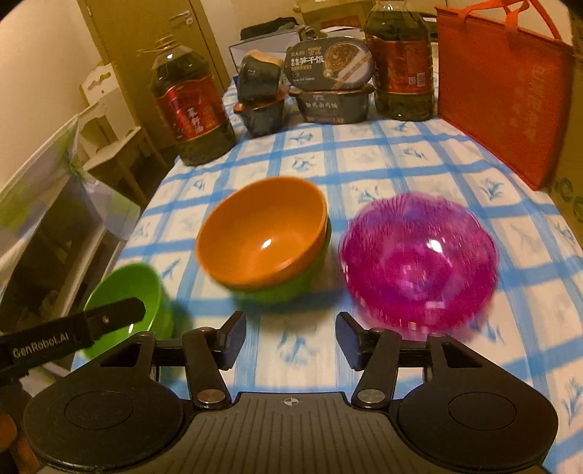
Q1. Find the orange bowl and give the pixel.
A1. 262,233

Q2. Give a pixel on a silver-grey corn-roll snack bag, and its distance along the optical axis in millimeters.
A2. Not in this picture.

